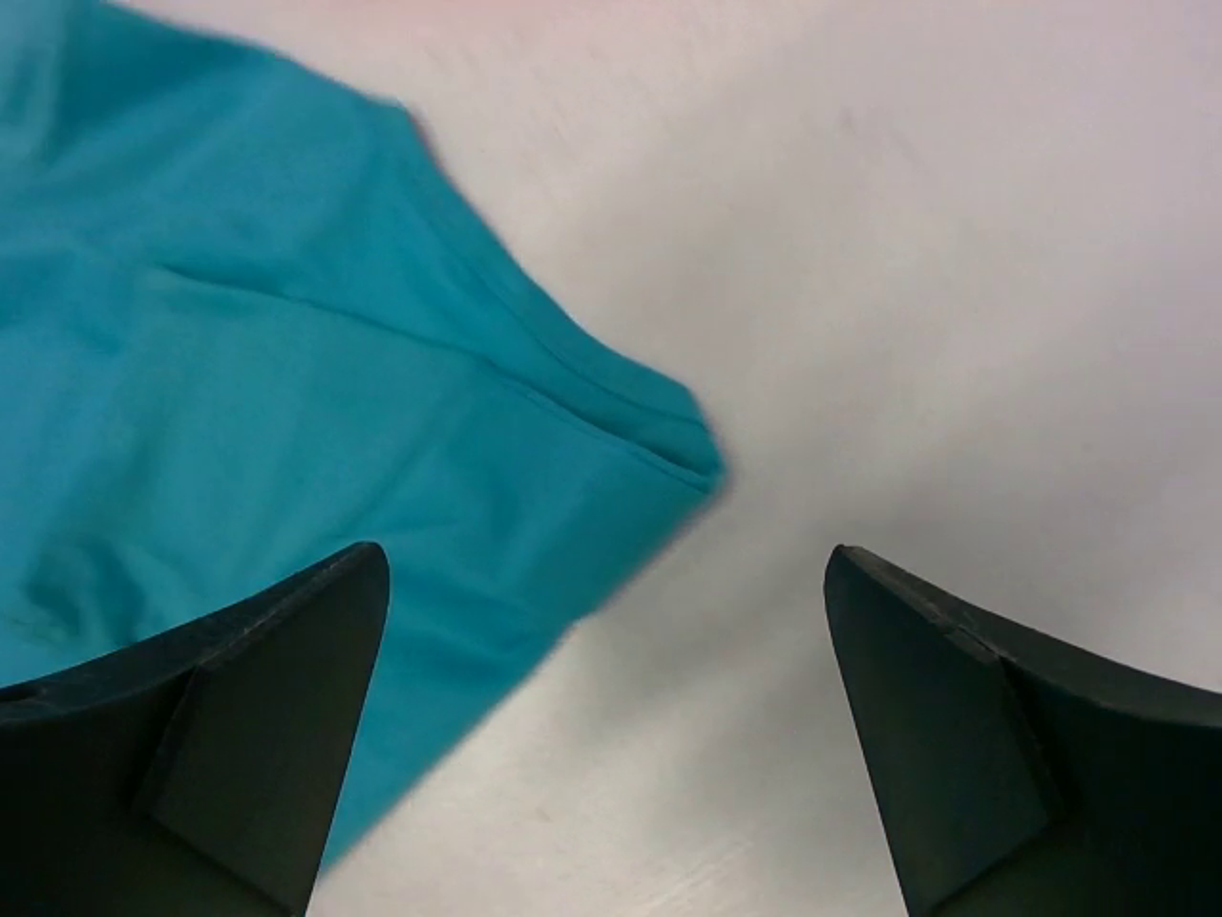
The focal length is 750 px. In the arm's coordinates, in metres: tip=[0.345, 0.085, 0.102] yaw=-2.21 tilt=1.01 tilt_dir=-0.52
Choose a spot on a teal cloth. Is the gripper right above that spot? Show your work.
Teal cloth: pixel (277, 354)
Going straight down, the gripper lands at: (657, 551)
Gap right in the image ≈ -0.145 m
Gap up in the image ≈ 0.074 m
Image right, in the arm's axes = (cos(yaw), sin(yaw)) = (cos(-2.21), sin(-2.21)) = (-0.597, -0.803)
Image up, in the arm's axes = (-sin(yaw), cos(yaw)) = (0.803, -0.597)
Move = gap right · image right + gap up · image up = -0.145 · (-0.597, -0.803) + 0.074 · (0.803, -0.597) = (0.146, 0.072) m
Goal = tip + move = (0.345, 0.085) + (0.146, 0.072) = (0.491, 0.157) m
Distance to move = √(0.146² + 0.072²) = 0.163 m
Lined up (within 0.02 m)? 0.163 ≥ 0.02, so no
